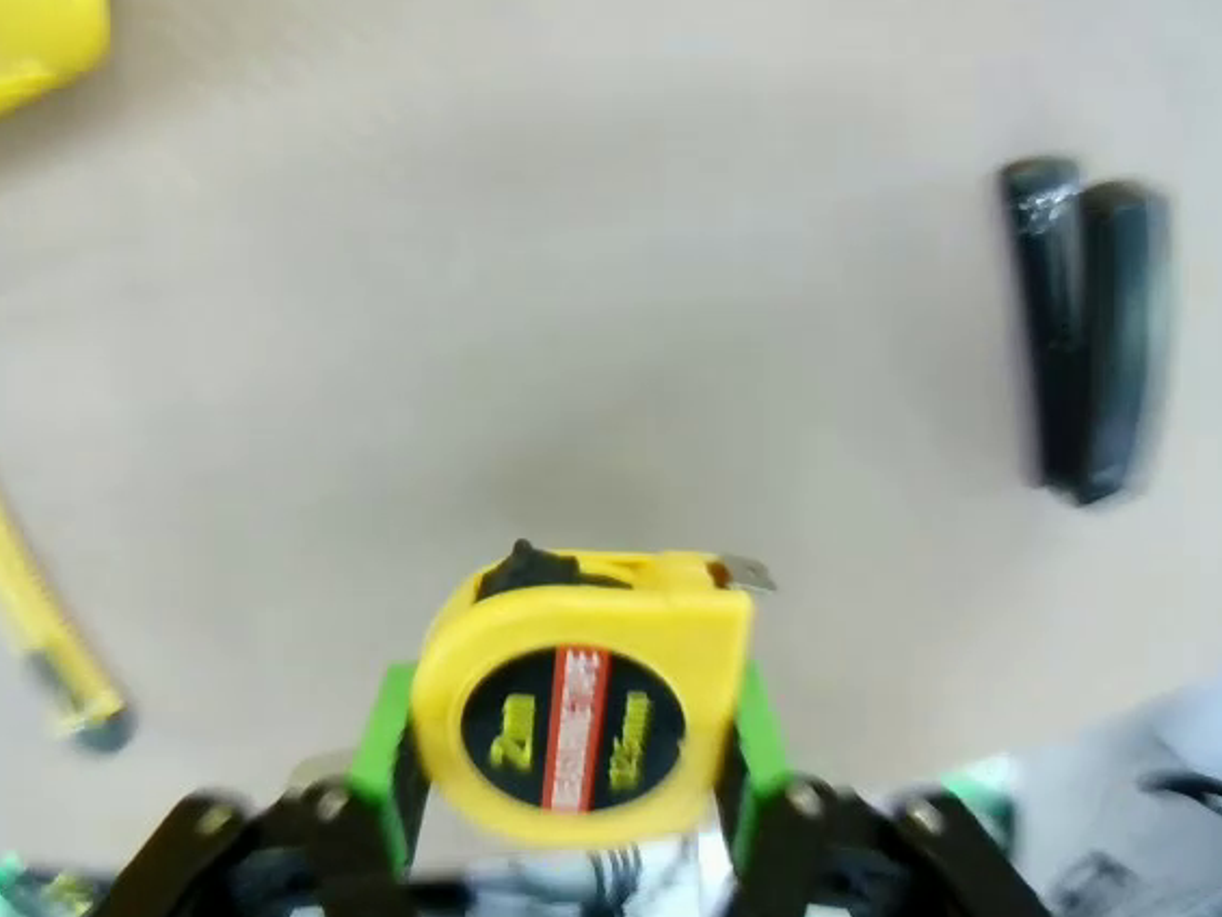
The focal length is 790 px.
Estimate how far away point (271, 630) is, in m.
0.269
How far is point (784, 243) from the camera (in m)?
0.229
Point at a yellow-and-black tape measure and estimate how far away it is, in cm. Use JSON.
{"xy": [580, 697], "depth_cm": 11.6}
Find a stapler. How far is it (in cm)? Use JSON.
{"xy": [1084, 329], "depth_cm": 20.2}
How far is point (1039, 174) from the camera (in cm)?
21.2
